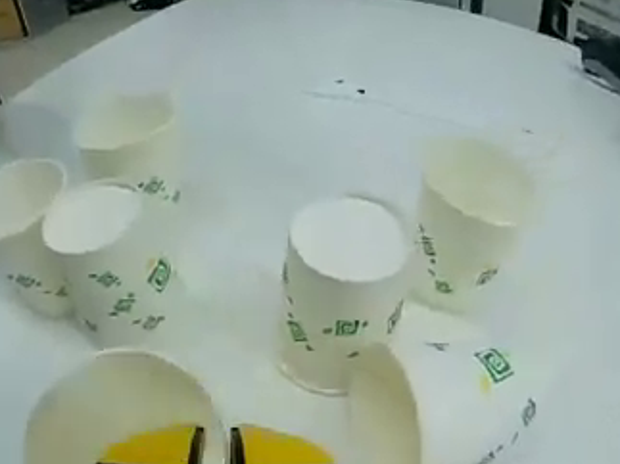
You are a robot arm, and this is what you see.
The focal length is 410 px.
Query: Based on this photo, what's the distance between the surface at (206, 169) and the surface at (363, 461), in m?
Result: Roughly 0.258 meters in a straight line.
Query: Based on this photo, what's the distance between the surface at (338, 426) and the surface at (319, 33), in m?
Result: Roughly 0.605 meters in a straight line.
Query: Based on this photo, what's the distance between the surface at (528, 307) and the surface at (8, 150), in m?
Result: Roughly 0.531 meters in a straight line.
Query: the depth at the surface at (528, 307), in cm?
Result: Roughly 24.4 centimeters from the viewpoint.
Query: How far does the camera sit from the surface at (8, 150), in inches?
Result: Depth: 14.3 inches.
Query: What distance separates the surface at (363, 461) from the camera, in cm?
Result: The camera is 17.5 centimeters from the surface at (363, 461).
